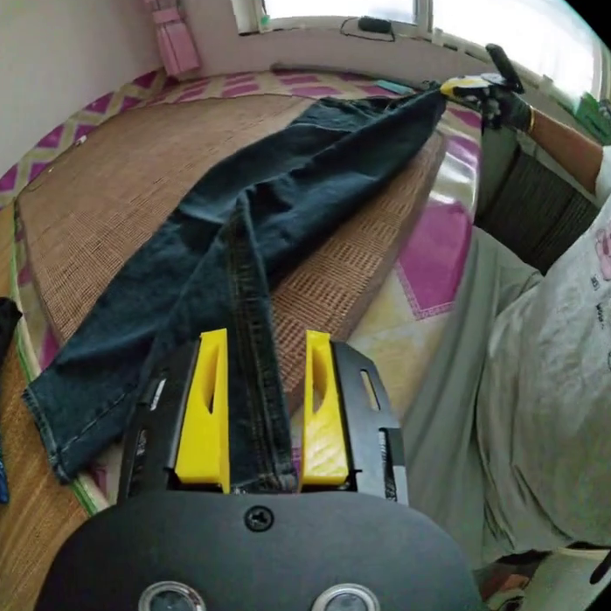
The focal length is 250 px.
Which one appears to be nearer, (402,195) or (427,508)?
(427,508)

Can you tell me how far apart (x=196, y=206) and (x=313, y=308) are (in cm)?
26.7

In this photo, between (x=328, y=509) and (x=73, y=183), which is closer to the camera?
(x=328, y=509)

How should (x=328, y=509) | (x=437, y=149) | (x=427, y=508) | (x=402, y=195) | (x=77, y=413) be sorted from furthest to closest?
(x=437, y=149) → (x=402, y=195) → (x=427, y=508) → (x=77, y=413) → (x=328, y=509)

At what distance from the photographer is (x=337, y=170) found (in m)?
0.402

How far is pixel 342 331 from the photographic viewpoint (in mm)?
274

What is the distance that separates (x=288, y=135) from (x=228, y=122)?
0.919 feet

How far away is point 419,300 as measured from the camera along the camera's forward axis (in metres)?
0.300

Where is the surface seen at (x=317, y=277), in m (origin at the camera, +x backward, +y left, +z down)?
(-0.310, -0.016, -0.035)

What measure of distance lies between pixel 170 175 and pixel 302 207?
349 millimetres

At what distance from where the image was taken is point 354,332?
27.5cm

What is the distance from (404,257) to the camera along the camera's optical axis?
32.9 centimetres

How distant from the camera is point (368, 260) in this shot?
0.323m

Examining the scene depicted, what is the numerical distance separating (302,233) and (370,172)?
188 mm

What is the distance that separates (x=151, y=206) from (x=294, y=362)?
0.413 meters

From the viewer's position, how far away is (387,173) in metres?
0.388

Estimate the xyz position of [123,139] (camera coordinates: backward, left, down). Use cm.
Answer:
(-70.8, 70.3, -71.2)

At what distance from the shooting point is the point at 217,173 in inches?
16.08

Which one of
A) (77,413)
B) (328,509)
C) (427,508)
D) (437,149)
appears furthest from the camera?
(437,149)

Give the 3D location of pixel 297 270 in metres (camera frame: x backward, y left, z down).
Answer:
(-0.315, 0.010, -0.044)

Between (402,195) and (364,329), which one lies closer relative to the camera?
(364,329)

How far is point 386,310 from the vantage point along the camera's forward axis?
291mm

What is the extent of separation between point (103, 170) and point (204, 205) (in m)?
0.592
